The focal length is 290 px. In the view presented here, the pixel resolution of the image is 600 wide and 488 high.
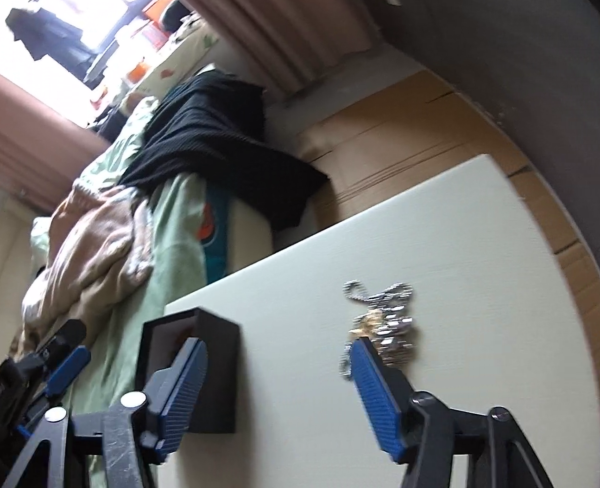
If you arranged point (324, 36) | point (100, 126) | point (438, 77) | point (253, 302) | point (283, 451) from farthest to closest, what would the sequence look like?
1. point (100, 126)
2. point (324, 36)
3. point (438, 77)
4. point (253, 302)
5. point (283, 451)

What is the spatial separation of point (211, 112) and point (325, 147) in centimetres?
45.0

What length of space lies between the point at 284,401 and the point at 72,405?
1.932ft

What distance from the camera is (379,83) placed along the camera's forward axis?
1071 millimetres

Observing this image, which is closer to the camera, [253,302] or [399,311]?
[399,311]

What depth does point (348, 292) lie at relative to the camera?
9.00 inches

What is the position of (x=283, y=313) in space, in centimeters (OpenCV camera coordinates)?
(-1.4, 6.3, 25.4)

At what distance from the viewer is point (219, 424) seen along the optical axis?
0.669 ft

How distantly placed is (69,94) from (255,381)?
96.98 inches

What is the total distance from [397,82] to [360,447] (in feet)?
4.08

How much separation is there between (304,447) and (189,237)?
0.42m

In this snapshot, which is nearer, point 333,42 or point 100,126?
point 333,42

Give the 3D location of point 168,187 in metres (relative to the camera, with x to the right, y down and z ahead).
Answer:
(-0.287, -0.130, 0.577)

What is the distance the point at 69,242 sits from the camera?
0.48 meters

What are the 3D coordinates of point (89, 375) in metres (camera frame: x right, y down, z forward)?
(-0.428, 0.262, 0.418)

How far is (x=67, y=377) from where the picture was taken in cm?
16.0

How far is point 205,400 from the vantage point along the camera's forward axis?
20.2 cm

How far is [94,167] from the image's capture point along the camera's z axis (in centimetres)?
100.1

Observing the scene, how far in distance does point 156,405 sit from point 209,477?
0.23m

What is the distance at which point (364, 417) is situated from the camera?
17.1 centimetres

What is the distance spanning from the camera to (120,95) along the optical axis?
5.192 feet

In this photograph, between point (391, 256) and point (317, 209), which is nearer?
point (391, 256)

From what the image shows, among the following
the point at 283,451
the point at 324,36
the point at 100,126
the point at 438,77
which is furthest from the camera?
the point at 100,126
